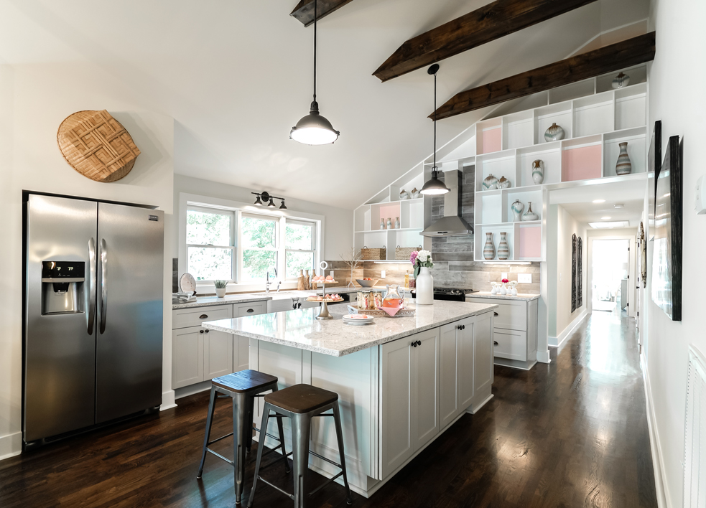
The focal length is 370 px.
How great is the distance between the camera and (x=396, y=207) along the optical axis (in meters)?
6.49

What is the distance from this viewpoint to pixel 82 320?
9.00 feet

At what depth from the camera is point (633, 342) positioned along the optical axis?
612 centimetres

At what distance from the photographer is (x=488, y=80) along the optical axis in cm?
468

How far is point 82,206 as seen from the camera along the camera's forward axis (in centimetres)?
274

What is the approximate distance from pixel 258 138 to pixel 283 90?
74cm

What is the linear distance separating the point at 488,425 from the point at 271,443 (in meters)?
1.75

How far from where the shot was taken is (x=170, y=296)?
338 cm

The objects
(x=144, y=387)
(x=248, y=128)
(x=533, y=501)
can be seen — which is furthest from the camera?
(x=248, y=128)

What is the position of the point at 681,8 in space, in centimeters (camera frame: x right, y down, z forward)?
(142, -106, 158)

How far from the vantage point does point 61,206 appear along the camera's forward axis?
2.65 meters

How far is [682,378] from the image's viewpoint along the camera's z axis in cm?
149

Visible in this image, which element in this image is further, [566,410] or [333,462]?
[566,410]

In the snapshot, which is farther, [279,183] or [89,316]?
[279,183]

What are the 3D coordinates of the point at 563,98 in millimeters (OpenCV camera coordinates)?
(2955, -2184, 5148)

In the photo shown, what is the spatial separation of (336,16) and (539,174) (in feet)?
11.0

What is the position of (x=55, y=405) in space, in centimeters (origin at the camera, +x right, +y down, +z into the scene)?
(-213, 109, 262)

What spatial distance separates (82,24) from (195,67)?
765 millimetres

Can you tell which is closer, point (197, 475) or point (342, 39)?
point (197, 475)

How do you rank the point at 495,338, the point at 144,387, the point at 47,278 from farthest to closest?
the point at 495,338
the point at 144,387
the point at 47,278

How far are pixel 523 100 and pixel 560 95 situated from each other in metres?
0.47

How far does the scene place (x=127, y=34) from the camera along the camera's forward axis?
2.60 meters

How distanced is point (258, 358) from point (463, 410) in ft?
5.62
